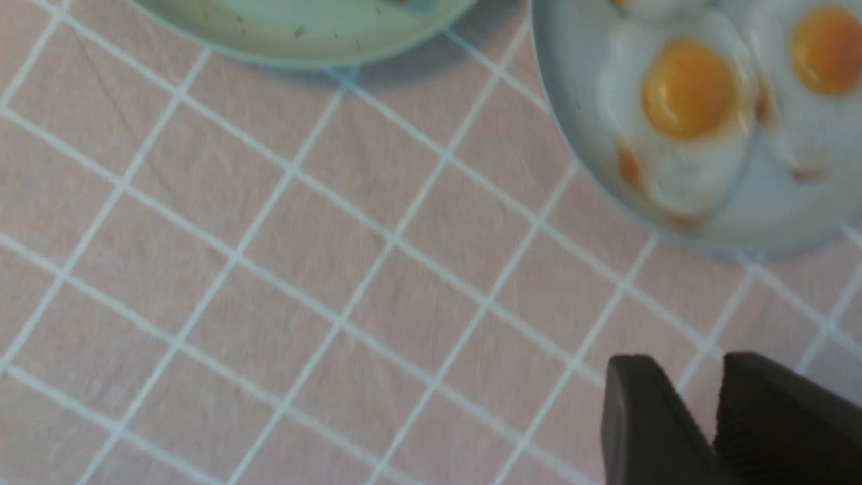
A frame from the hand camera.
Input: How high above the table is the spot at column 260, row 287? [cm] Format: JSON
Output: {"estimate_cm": 0.0}
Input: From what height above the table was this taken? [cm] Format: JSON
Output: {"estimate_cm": 25.3}
